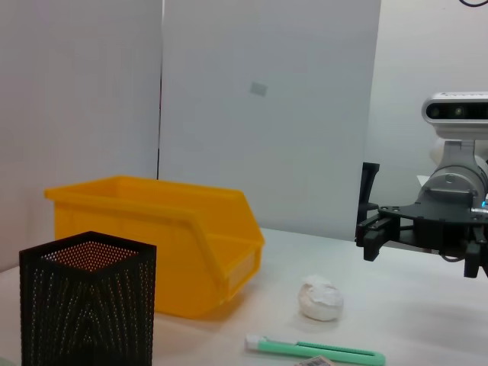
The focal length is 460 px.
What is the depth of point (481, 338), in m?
0.492
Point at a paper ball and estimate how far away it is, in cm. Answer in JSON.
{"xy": [319, 297], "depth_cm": 51.5}
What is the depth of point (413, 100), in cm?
263.7
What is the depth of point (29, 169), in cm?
61.1
